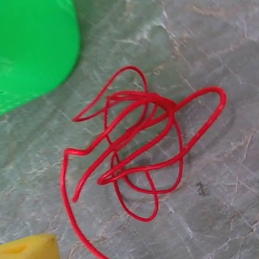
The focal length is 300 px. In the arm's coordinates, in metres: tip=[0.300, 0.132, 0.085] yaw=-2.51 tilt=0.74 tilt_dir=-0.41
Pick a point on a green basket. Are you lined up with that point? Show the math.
Green basket: pixel (1, 44)
Going straight down, the gripper lands at: (216, 222)
Gap right in the picture ≈ -0.073 m
Gap up in the picture ≈ 0.080 m
Picture right, in the arm's axes = (cos(yaw), sin(yaw)) = (cos(-2.51), sin(-2.51)) = (-0.807, -0.590)
Picture up, in the arm's axes = (-sin(yaw), cos(yaw)) = (0.590, -0.807)
Move = gap right × picture right + gap up × picture up = -0.073 × (-0.807, -0.590) + 0.080 × (0.590, -0.807) = (0.106, -0.021) m
Target = tip + move = (0.300, 0.132) + (0.106, -0.021) = (0.406, 0.111) m
Length of the move = √(0.106² + (-0.021)²) = 0.108 m
Lined up (within 0.02 m)? 0.108 ≥ 0.02, so no
